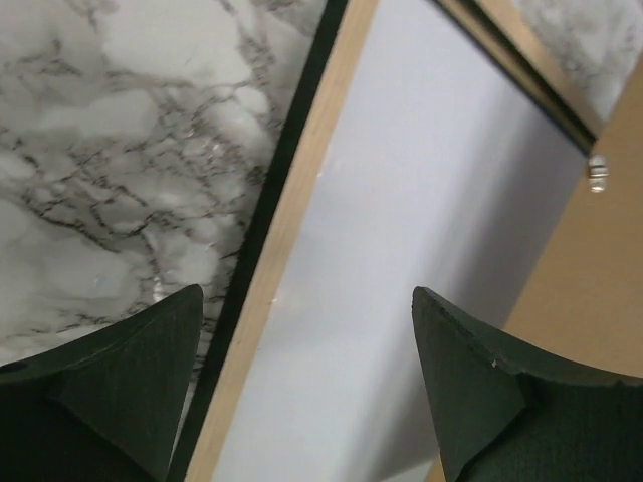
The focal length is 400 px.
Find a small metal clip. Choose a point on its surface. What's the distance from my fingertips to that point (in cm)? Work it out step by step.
Where the fingertips would meet: at (307, 295), depth ≈ 14.9 cm
Small metal clip: at (597, 165), depth ≈ 24.0 cm
Forward = object depth − fingertip depth = 24.0 − 14.9 = 9.1 cm
Right of the fingertips ≈ 17.5 cm
Down from the fingertips ≈ -6.9 cm
Total distance = √(forward² + right² + down²) = √(9.1² + 17.5² + (-6.9)²) = 20.9 cm
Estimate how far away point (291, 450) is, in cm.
26.2
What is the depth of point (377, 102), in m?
0.221
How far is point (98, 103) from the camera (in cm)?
14.9
